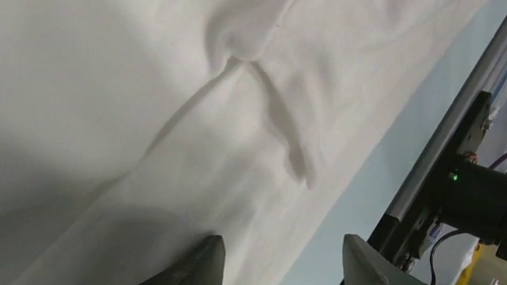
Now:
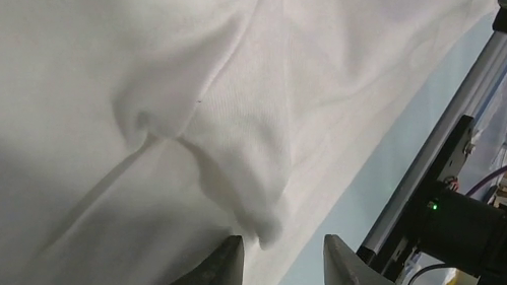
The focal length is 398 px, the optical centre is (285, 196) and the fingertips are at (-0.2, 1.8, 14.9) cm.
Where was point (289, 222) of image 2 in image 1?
[331, 167]
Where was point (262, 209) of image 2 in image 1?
[314, 143]
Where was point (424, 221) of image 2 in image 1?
[445, 191]
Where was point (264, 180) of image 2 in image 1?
[319, 112]
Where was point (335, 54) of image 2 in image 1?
[379, 0]
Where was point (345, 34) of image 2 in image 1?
out of view
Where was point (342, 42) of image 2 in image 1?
out of view
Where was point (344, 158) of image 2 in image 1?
[378, 112]
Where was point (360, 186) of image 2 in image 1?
[388, 146]
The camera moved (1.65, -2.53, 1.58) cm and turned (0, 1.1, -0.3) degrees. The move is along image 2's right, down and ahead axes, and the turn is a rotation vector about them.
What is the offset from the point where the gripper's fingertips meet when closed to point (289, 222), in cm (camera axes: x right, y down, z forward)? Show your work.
In image 1: (331, 167)
Lens distortion: small
Corrected for the turn = (331, 167) rotated by (0, -1.1, 0.3) degrees = (323, 167)
Disparity in y = 167 - 222 = -55 px
Pixels from centre = 167 - 196 = -29 px
Depth = (focal length * move down - pixels from centre * move ahead) / disparity = (398 * (-2.53) - (-29) * 1.58) / (-55) = (-1006.94 - (-45.82)) / (-55) = -961.12 / (-55) = 17.5 cm
Right of the camera = (x - centre x) * depth / focal length = (289 - 285) * 17.5 / 398 = 0.2 cm
Down from the camera = (y - centre y) * depth / focal length = (222 - 196) * 17.5 / 398 = 1.1 cm
From the fingertips = (right, down, depth) - fingertips = (0.2, 1.1, 17.5) - (-0.2, 1.8, 14.9) = (0.4, -0.7, 2.6) cm
Between the fingers? no
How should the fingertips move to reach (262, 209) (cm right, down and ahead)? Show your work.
In image 1: (314, 143)
Lens distortion: small
Corrected for the turn = (314, 143) rotated by (0, -1.1, 0.3) degrees = (307, 143)
Disparity in y = 143 - 209 = -66 px
Pixels from centre = 143 - 196 = -53 px
Depth = (focal length * move down - pixels from centre * move ahead) / disparity = (398 * (-2.53) - (-53) * 1.58) / (-66) = (-1006.94 - (-83.74)) / (-66) = -923.2 / (-66) = 14.0 cm
Right of the camera = (x - centre x) * depth / focal length = (262 - 285) * 14.0 / 398 = -0.8 cm
Down from the camera = (y - centre y) * depth / focal length = (209 - 196) * 14.0 / 398 = 0.5 cm
From the fingertips = (right, down, depth) - fingertips = (-0.8, 0.5, 14.0) - (-0.2, 1.8, 14.9) = (-0.6, -1.3, -0.9) cm
Between the fingers? maybe
